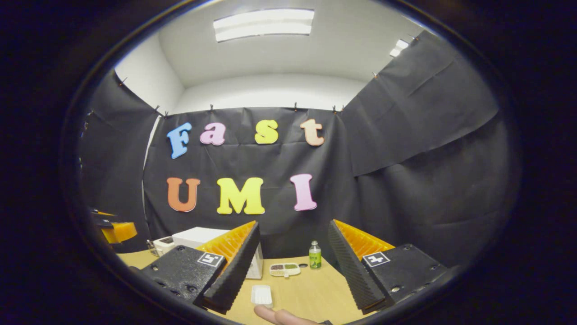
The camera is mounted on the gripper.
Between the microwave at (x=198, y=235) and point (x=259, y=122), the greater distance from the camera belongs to point (x=259, y=122).
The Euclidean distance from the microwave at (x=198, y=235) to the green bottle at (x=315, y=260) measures 612 millimeters.
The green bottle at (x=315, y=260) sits 559 millimeters from the camera.
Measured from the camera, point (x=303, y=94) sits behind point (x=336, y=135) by 542 millimeters.
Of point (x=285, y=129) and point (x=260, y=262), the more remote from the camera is point (x=285, y=129).
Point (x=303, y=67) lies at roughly 1847 millimeters from the camera.
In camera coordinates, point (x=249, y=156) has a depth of 1080 millimeters.
